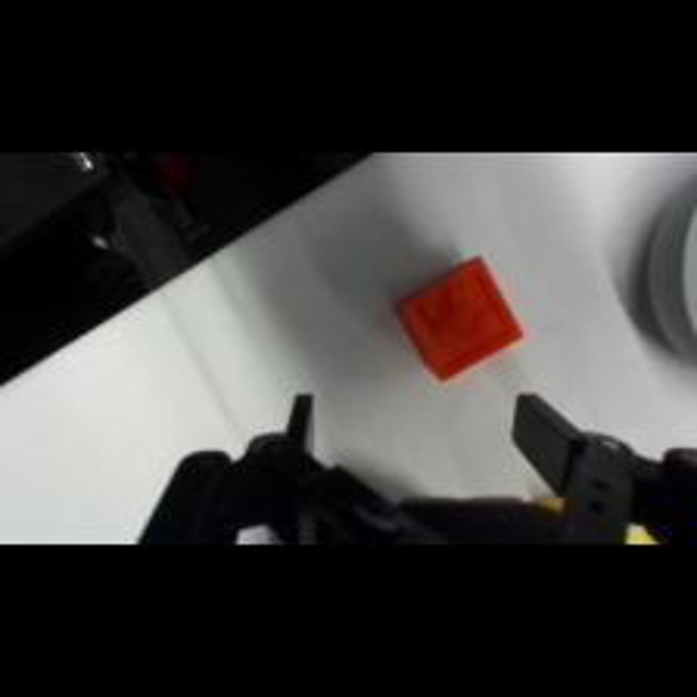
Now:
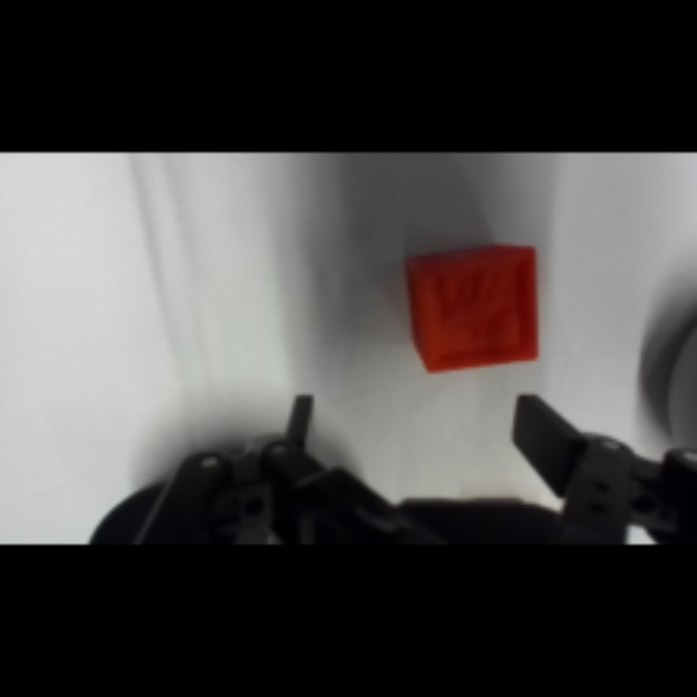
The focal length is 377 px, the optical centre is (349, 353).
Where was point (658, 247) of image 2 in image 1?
[584, 216]
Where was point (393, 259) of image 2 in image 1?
[382, 308]
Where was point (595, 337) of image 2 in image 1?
[573, 303]
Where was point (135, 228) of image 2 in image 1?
[180, 363]
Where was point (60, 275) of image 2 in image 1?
[135, 420]
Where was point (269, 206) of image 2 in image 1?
[273, 307]
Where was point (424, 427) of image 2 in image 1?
[467, 434]
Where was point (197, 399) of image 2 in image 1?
hidden
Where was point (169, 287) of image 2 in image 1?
[219, 398]
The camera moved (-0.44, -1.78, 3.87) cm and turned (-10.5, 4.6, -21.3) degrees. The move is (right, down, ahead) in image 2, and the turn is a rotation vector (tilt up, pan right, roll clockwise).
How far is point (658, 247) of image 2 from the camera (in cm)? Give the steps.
In image 1: (584, 216)
Lens distortion: small
Corrected for the turn = (584, 216) rotated by (10.5, -4.6, 21.3) degrees = (603, 237)
Disparity in x = 603 - 658 = -55 px
Pixels from centre = 603 - 349 = 254 px
Depth = (focal length × move right - pixels from centre × move ahead) / disparity = (377 × (-0.44) - 254 × 3.87) / (-55) = (-165.88 - 982.98) / (-55) = -1148.86 / (-55) = 20.9 cm
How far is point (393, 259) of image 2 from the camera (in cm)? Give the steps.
In image 1: (382, 308)
Lens distortion: small
Corrected for the turn = (382, 308) rotated by (10.5, -4.6, 21.3) degrees = (380, 248)
Disparity in x = 380 - 393 = -13 px
Pixels from centre = 380 - 349 = 31 px
Depth = (focal length × move right - pixels from centre × move ahead) / disparity = (377 × (-0.44) - 31 × 3.87) / (-13) = (-165.88 - 119.97) / (-13) = -285.85 / (-13) = 22.0 cm
